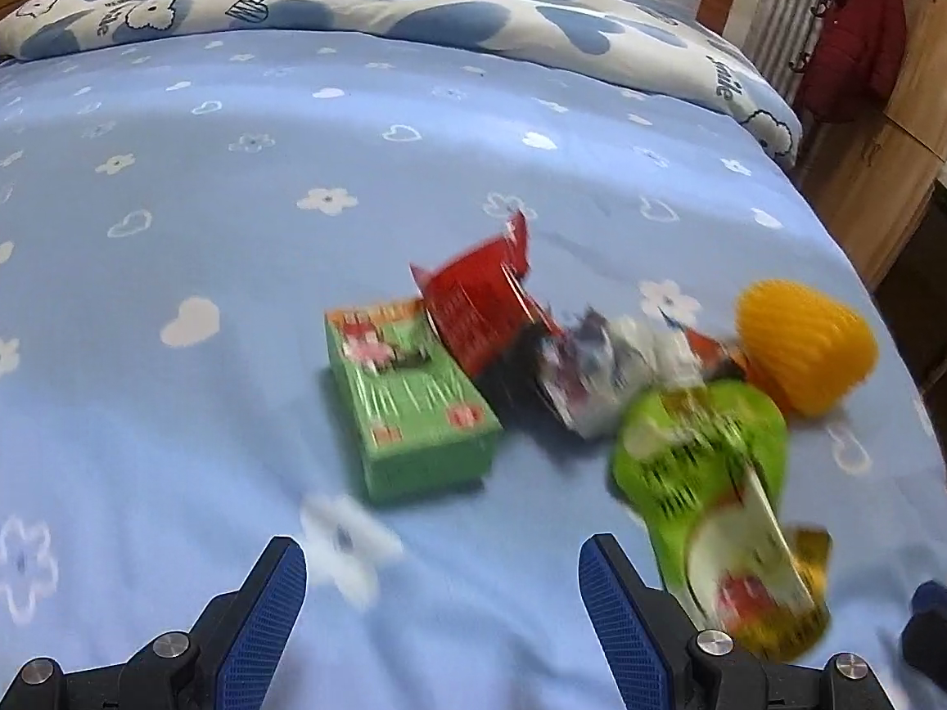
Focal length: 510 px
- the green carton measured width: 4.8 cm
